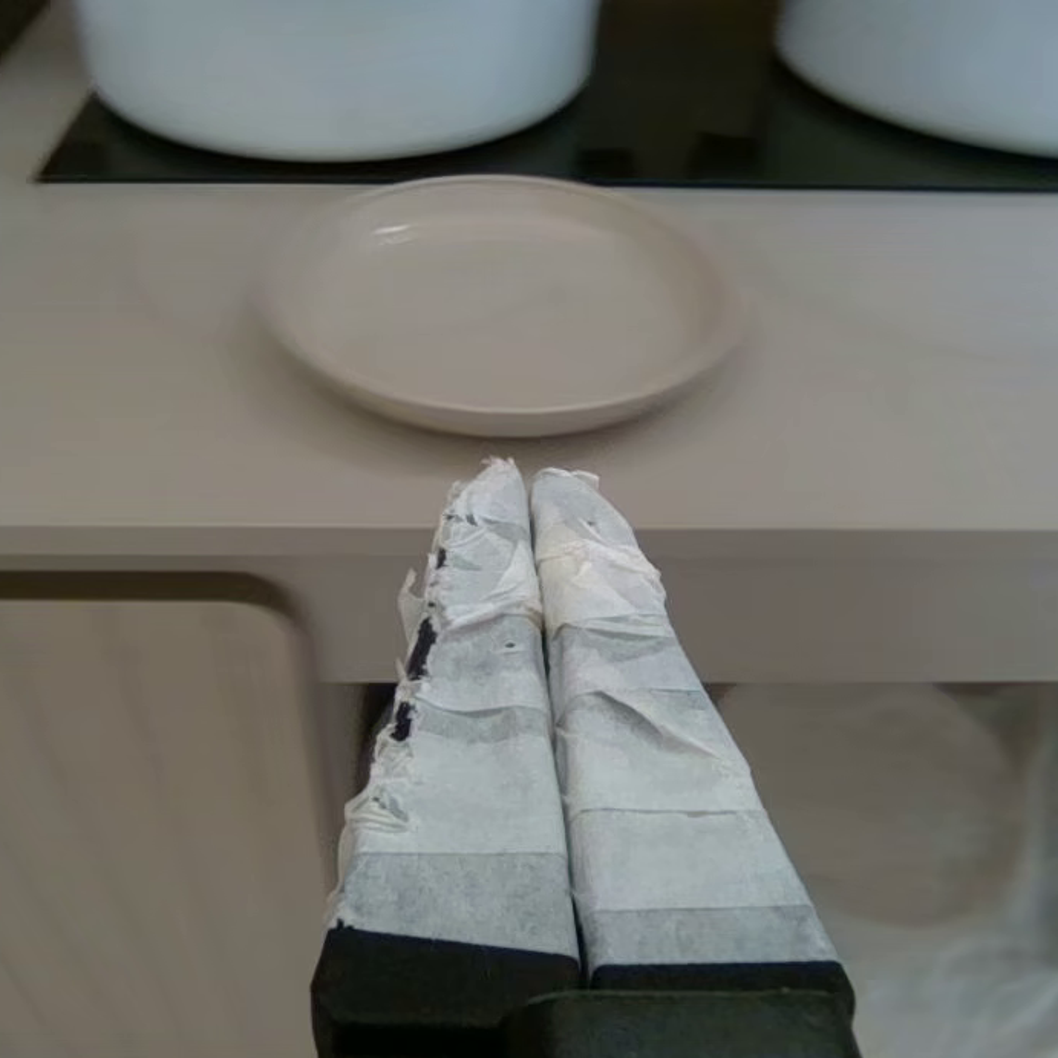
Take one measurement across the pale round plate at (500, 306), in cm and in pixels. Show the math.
Actual size: about 19.6 cm
Endpoints: (262, 306), (738, 306)
Apparent size = 738 - 262 = 476 px
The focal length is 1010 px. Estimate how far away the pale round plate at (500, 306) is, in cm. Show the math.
Depth = focal length * actual size / apparent size = 1010 * 19.6 / 476 = 41.6 cm
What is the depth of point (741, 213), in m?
0.51
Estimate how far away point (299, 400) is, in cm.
39.5
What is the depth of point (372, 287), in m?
0.45
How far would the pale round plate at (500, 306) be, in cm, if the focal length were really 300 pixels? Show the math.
Depth = focal length * actual size / apparent size = 300 * 19.6 / 476 = 12.4 cm
